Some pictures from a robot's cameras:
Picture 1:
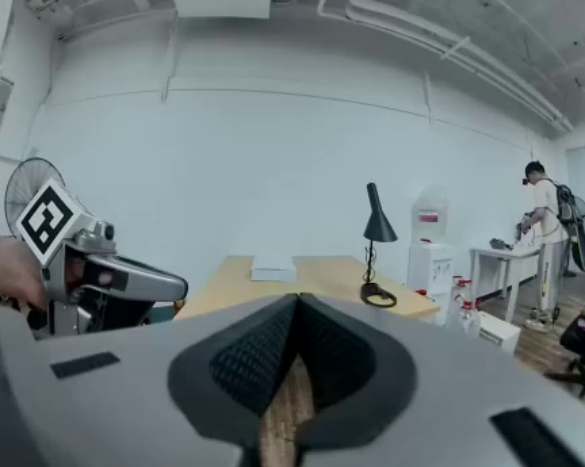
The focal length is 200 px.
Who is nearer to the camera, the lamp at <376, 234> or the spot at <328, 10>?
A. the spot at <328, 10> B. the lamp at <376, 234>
B
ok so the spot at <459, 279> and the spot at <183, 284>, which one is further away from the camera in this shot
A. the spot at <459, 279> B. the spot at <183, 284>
A
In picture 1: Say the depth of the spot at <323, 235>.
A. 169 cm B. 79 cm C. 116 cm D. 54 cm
A
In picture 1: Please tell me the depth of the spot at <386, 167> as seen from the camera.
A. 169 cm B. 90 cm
A
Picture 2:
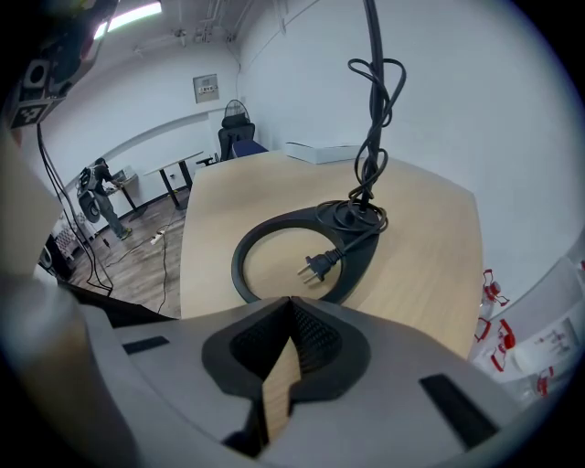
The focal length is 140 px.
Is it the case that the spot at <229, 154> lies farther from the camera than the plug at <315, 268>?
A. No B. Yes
B
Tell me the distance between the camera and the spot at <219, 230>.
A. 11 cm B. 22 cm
B
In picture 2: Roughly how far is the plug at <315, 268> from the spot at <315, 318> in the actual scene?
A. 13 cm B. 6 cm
B
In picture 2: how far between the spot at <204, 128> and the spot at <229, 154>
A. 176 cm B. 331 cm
A
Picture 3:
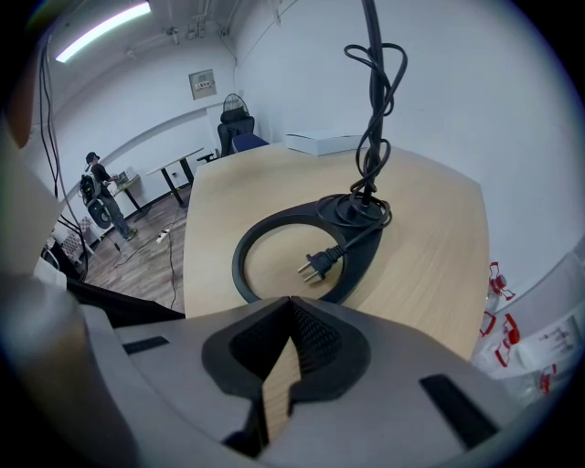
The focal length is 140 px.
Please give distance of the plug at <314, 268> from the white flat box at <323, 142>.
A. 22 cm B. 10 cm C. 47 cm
C
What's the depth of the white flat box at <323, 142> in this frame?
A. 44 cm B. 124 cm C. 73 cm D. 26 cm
A
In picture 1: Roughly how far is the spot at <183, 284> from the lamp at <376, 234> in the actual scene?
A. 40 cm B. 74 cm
B
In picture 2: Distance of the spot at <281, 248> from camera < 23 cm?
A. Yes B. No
A
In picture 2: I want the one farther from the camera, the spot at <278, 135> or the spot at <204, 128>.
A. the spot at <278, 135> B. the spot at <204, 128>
B
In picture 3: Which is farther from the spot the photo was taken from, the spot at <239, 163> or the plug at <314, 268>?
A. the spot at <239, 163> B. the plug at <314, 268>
A
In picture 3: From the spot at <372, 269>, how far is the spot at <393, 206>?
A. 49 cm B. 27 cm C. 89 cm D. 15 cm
D
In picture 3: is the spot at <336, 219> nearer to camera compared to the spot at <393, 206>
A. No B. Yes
B
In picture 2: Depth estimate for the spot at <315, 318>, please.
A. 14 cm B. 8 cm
B
